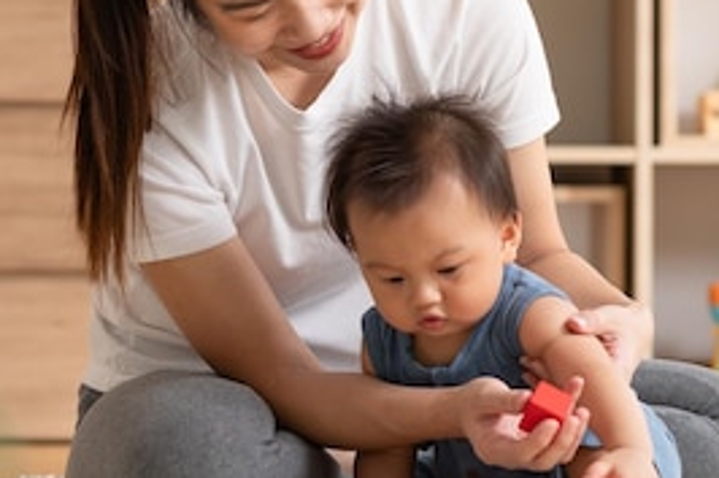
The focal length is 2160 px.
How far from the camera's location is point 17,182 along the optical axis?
130 inches

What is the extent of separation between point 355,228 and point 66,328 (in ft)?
5.31

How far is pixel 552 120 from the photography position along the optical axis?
204 centimetres

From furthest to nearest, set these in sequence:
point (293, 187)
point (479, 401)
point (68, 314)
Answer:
point (68, 314) → point (293, 187) → point (479, 401)

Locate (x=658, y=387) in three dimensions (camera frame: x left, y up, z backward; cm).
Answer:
(-29, -14, -208)

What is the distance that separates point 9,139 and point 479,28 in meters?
1.44

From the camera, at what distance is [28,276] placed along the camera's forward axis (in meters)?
3.31

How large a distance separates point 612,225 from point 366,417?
5.76ft

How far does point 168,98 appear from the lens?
1949 millimetres

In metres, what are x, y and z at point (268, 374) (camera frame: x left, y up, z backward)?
(0.08, -0.12, -1.90)

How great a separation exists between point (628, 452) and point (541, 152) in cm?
39

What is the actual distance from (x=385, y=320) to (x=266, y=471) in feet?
0.56

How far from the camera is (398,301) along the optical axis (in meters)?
1.75

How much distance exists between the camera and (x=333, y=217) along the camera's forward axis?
1.79 metres

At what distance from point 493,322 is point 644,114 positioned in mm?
1721

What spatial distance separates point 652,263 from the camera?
3.77 meters

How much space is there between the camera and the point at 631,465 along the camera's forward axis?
1698 mm

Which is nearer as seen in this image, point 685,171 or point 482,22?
point 482,22

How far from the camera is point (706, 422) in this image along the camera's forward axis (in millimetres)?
2078

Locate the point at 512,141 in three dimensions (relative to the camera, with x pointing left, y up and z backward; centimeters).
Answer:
(-14, 9, -198)

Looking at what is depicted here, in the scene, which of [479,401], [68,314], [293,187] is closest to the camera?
[479,401]

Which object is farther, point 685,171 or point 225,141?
point 685,171

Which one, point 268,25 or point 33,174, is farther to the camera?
point 33,174
